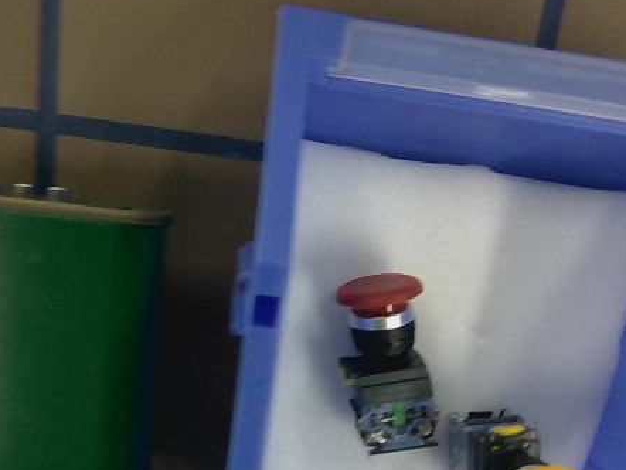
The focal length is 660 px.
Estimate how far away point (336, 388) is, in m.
0.327
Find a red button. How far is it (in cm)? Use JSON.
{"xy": [381, 295], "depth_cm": 28.4}
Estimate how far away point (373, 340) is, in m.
0.293
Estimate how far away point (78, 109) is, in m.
0.323
